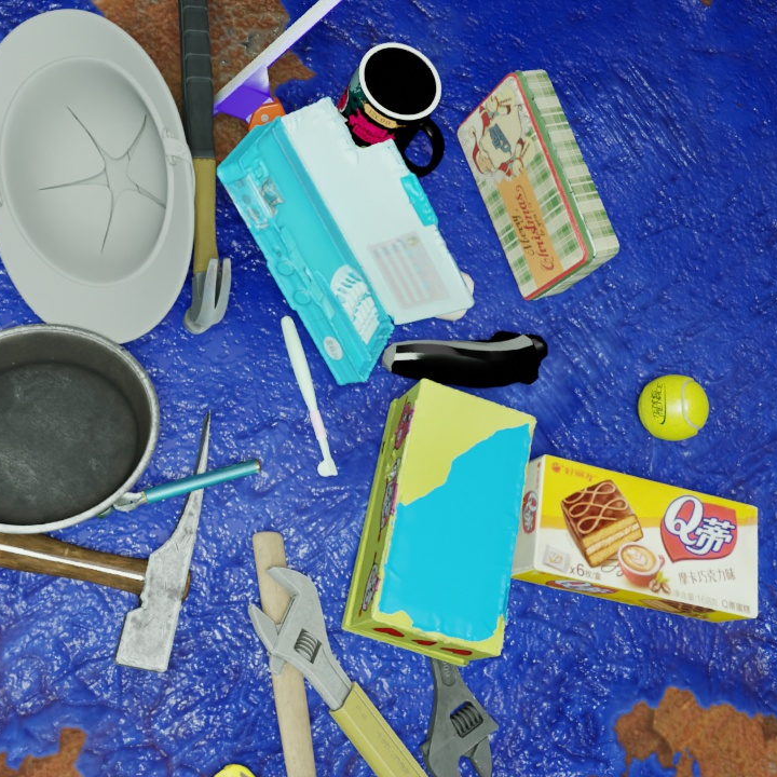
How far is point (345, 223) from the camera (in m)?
0.79
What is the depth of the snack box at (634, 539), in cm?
92.7
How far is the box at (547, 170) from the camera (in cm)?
97.8
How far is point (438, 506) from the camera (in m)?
0.82
